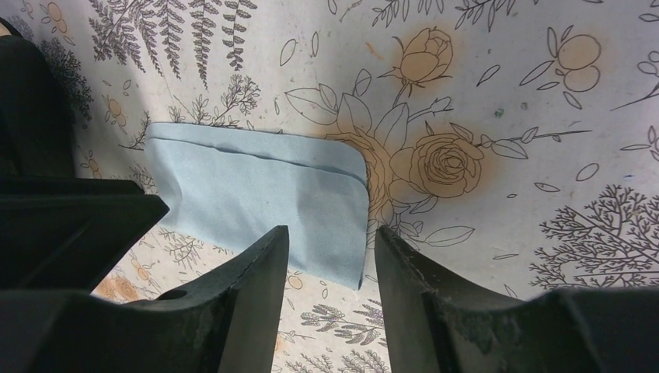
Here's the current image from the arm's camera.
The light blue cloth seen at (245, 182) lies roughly 6 centimetres from the fingertips.
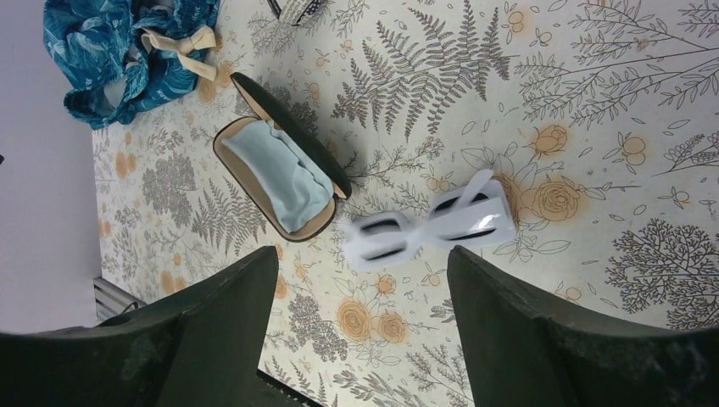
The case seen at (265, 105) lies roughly 21 centimetres from the fingertips.
